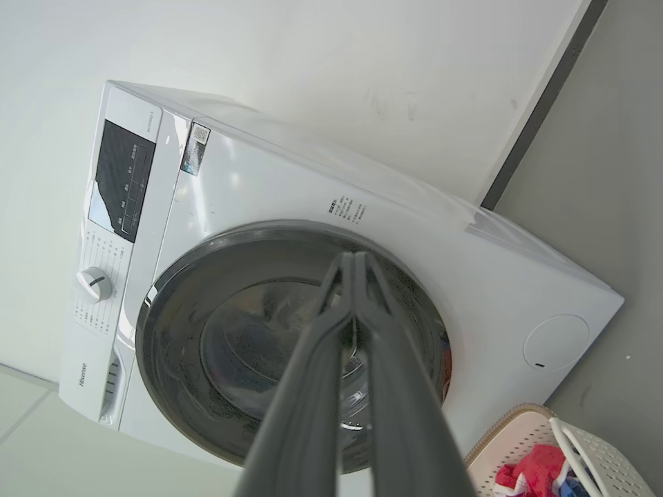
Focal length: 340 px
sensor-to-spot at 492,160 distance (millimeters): 1000
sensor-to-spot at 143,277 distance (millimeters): 535
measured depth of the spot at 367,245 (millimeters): 448
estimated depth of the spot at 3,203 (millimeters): 1101
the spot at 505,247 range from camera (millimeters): 482
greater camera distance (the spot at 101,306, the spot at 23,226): spot at 23,226
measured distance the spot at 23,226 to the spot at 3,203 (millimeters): 88
